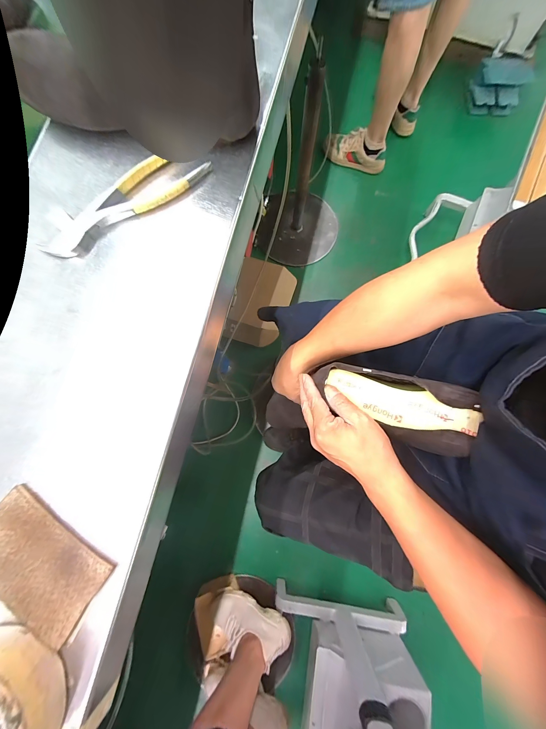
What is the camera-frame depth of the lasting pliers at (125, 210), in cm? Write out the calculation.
Opposite edges: (46, 254), (207, 162)
Actual size parallel to the image plane ≈ 19.6 cm
Size in pixels = √((207 − 46)² + (254 − 162)²) = 185 px
Focal length ≈ 260 px
Depth = focal length × actual size / size in pixels = 260 × 19.6 / 185 = 27.5 cm
